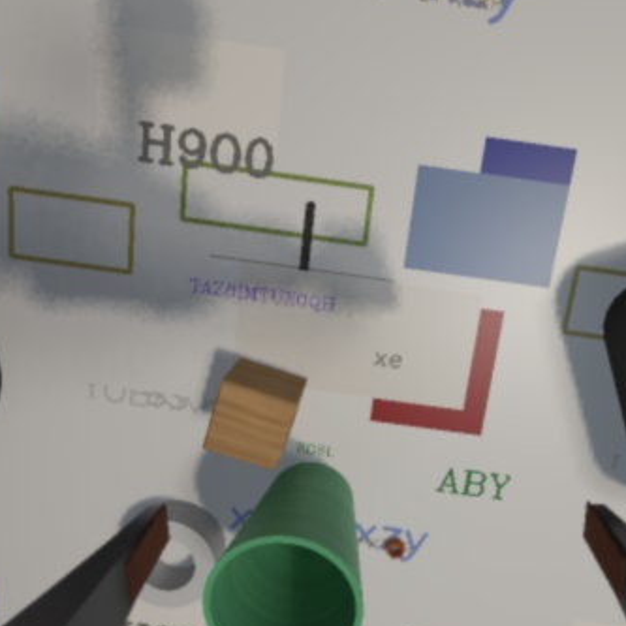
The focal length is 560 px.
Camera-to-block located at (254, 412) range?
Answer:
approx. 10.4 inches
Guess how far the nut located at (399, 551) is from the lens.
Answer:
approx. 12.2 inches
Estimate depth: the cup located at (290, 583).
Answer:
approx. 11.2 inches
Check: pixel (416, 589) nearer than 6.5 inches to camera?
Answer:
no
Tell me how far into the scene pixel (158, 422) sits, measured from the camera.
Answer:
approx. 12.4 inches
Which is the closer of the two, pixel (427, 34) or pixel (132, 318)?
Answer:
pixel (427, 34)
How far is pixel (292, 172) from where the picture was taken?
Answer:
approx. 10.7 inches
